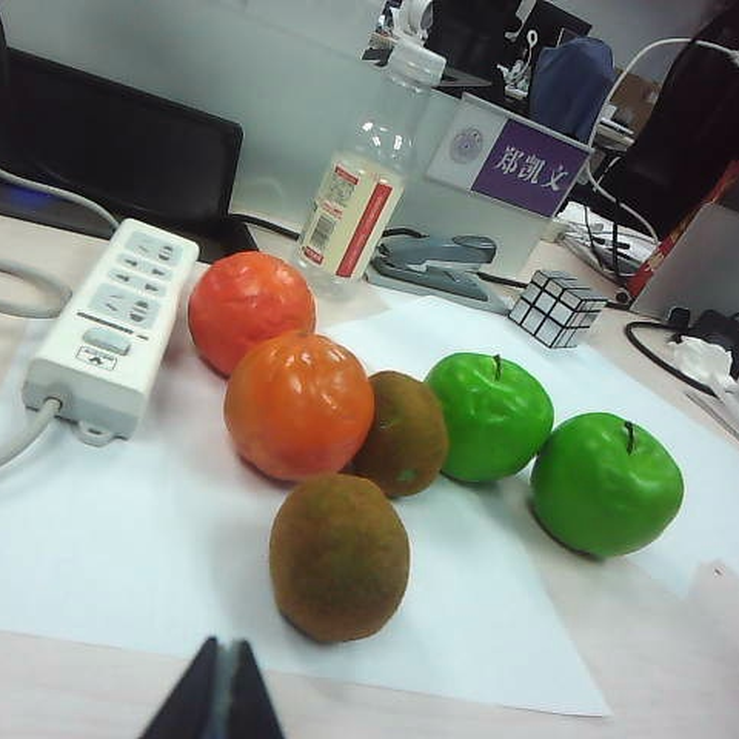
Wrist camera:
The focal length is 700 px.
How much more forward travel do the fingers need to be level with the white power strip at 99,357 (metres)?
0.231

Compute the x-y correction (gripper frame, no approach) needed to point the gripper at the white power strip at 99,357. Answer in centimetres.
8.7 to the left and 7.8 down

